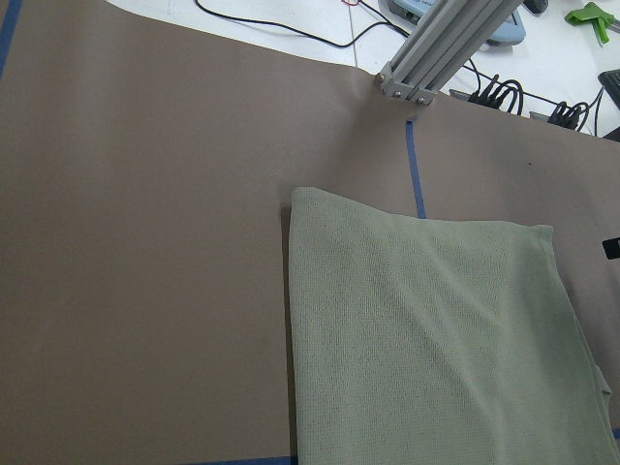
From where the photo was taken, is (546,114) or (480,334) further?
(546,114)

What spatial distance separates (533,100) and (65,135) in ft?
2.537

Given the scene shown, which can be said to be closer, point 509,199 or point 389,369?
point 389,369

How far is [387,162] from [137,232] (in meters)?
0.268

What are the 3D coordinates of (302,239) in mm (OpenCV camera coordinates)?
(-7, 4, 402)

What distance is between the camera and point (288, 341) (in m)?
0.365

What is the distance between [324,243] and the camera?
1.348ft

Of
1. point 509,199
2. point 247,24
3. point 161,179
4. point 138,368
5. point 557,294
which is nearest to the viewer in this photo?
point 138,368

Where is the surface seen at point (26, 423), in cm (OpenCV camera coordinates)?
(-17.7, 11.8, 27.9)

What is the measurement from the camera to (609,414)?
465mm

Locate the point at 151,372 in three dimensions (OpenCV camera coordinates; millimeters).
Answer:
(-112, 97, 318)

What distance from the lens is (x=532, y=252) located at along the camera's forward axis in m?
0.516

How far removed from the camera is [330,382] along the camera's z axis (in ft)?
1.189

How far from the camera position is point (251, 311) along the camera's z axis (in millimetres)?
363

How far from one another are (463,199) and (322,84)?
0.666 ft

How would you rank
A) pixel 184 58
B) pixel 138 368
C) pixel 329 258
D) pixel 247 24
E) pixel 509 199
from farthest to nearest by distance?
pixel 247 24 → pixel 509 199 → pixel 184 58 → pixel 329 258 → pixel 138 368

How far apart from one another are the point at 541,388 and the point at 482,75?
53.3 centimetres

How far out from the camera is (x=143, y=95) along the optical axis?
0.404 meters

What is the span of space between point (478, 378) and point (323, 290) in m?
0.169

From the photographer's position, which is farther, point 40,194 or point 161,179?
point 161,179

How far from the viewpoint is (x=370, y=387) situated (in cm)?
37.4

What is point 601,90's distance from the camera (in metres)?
0.932

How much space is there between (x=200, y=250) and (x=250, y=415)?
0.133m
